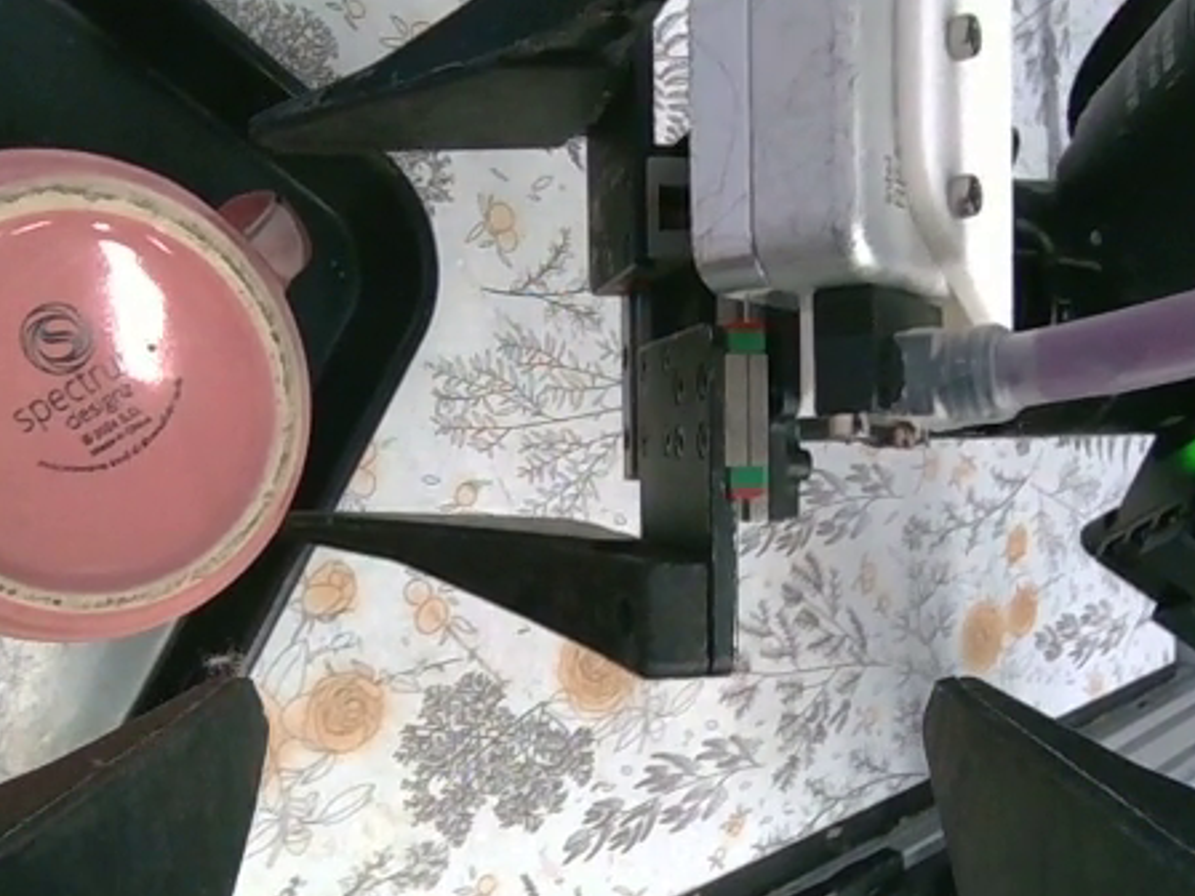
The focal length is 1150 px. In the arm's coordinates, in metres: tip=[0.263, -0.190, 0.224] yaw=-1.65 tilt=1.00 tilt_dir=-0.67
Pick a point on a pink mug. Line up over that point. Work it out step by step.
Pink mug: pixel (33, 396)
Spot straight below the gripper: (85, 550)
Offset right in the image ≈ -0.041 m
Offset up in the image ≈ 0.039 m
Image right, in the arm's axes = (cos(yaw), sin(yaw)) = (cos(-1.65), sin(-1.65)) = (-0.079, -0.997)
Image up, in the arm's axes = (-sin(yaw), cos(yaw)) = (0.997, -0.079)
Move = offset right · image right + offset up · image up = -0.041 · (-0.079, -0.997) + 0.039 · (0.997, -0.079) = (0.042, 0.038) m
New position = tip + move = (0.263, -0.190) + (0.042, 0.038) = (0.305, -0.152) m
Distance to move = √(0.042² + 0.038²) = 0.057 m
Lined up before the move (within 0.02 m)? 0.057 ≥ 0.02, so no
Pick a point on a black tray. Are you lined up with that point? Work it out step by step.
Black tray: pixel (105, 65)
Spot straight below the gripper: (85, 550)
Offset right in the image ≈ 0.009 m
Offset up in the image ≈ 0.128 m
Image right, in the arm's axes = (cos(yaw), sin(yaw)) = (cos(-1.65), sin(-1.65)) = (-0.079, -0.997)
Image up, in the arm's axes = (-sin(yaw), cos(yaw)) = (0.997, -0.079)
Move = offset right · image right + offset up · image up = 0.009 · (-0.079, -0.997) + 0.128 · (0.997, -0.079) = (0.127, -0.019) m
New position = tip + move = (0.263, -0.190) + (0.127, -0.019) = (0.390, -0.209) m
Distance to move = √(0.127² + (-0.019)²) = 0.128 m
Lined up (within 0.02 m)? 0.128 ≥ 0.02, so no
